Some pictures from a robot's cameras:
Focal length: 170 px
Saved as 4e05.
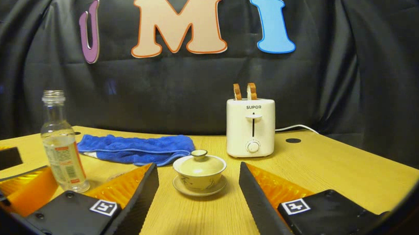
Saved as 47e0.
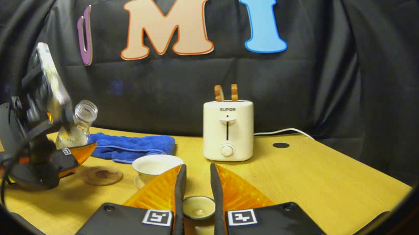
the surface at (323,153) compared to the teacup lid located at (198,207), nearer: the teacup lid located at (198,207)
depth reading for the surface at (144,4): 53.0 centimeters
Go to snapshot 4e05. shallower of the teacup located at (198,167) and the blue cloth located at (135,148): the teacup
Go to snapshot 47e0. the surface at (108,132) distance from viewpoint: 68.5 centimeters
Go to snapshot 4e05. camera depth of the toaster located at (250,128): 41.4 centimeters
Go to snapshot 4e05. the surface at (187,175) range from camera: 25.1 centimeters
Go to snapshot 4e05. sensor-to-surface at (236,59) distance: 60.4 centimeters
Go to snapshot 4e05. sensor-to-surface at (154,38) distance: 56.6 centimeters
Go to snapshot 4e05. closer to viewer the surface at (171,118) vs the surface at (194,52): the surface at (194,52)
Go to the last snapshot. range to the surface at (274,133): 66.0 centimeters
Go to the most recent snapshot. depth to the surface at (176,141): 64.0 centimeters
